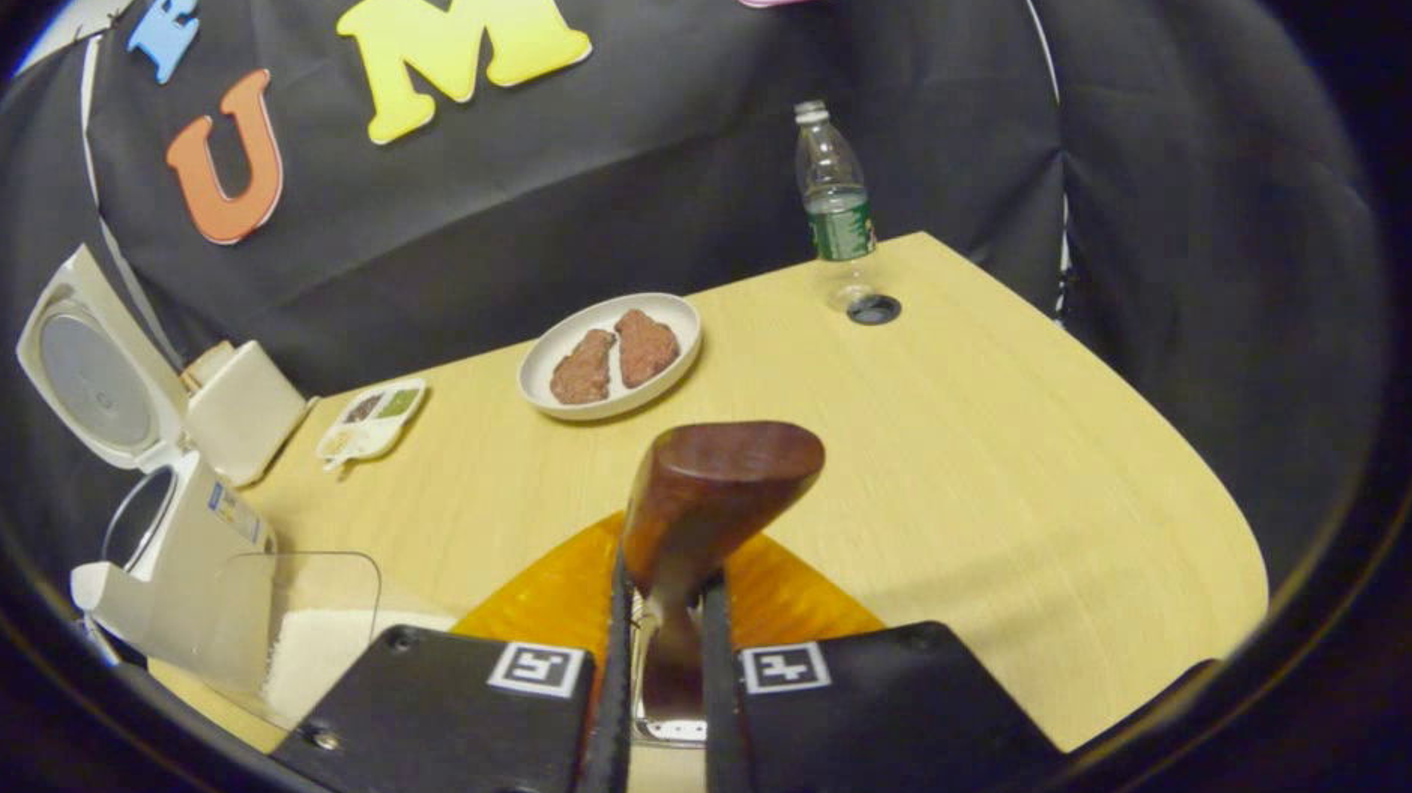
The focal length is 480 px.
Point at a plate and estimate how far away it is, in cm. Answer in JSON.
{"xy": [669, 308], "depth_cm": 53.3}
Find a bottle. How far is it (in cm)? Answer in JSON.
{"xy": [829, 180], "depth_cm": 38.5}
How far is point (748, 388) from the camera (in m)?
0.394
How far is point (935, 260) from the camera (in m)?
0.464
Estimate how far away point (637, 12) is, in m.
0.522
